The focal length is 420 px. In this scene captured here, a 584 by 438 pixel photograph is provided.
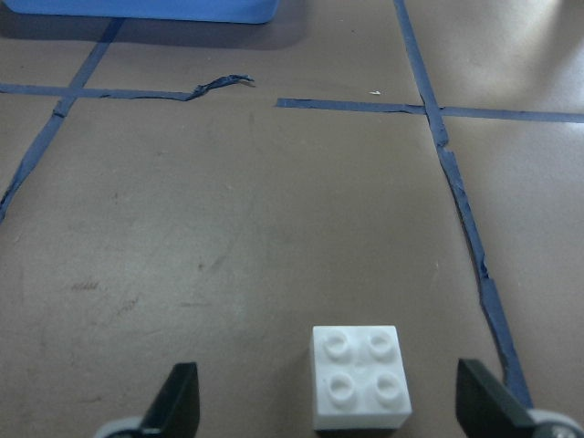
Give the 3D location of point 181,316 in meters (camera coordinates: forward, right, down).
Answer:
(0.181, -0.050, 0.043)

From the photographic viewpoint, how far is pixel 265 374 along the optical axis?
0.167 meters

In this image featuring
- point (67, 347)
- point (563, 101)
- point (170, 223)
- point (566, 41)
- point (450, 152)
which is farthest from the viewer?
point (566, 41)

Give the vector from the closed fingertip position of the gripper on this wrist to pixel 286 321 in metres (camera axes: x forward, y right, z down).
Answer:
(0.022, -0.015, -0.014)

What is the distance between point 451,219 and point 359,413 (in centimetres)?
12.3

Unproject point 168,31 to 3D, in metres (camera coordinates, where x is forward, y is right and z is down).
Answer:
(0.340, -0.104, -0.149)

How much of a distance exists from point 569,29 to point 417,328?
34.8 centimetres

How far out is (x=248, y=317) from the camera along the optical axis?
0.599 ft

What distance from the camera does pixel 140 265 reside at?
0.197 meters

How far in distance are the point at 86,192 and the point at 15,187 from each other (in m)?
0.039

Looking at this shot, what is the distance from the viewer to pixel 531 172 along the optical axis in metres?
0.251

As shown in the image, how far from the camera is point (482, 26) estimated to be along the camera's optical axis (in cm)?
37.0

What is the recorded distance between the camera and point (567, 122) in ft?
0.931

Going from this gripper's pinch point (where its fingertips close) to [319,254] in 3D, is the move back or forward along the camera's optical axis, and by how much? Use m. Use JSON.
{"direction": "forward", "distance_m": 0.046}

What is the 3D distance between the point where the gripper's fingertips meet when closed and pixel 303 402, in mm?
14

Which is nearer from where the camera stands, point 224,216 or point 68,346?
point 68,346

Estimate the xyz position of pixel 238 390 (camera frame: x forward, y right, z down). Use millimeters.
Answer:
(162, -23, 67)

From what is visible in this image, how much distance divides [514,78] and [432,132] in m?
0.102

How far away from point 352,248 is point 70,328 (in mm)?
130

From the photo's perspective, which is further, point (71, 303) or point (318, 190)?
point (318, 190)

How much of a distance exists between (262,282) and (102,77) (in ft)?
0.665

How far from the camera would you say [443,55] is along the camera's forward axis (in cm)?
33.4

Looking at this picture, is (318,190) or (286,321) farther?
(318,190)

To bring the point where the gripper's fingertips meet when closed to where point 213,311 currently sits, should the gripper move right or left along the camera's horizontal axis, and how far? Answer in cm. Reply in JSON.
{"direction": "left", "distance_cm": 4.7}

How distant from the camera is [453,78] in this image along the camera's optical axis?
313mm

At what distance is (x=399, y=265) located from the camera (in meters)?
0.203

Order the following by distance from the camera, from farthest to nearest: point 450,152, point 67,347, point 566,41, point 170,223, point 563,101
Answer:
point 566,41 → point 563,101 → point 450,152 → point 170,223 → point 67,347
